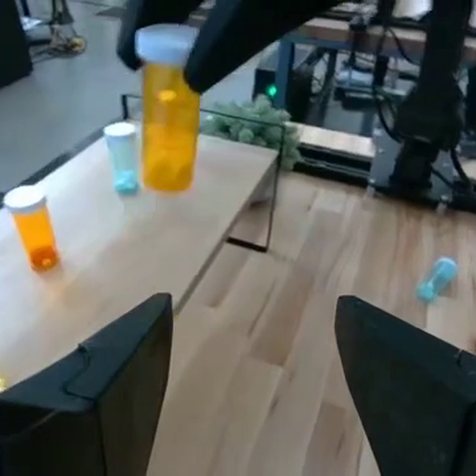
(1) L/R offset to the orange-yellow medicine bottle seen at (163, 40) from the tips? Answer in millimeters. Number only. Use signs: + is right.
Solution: -30
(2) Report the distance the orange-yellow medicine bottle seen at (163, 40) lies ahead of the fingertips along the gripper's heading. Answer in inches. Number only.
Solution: 2.2
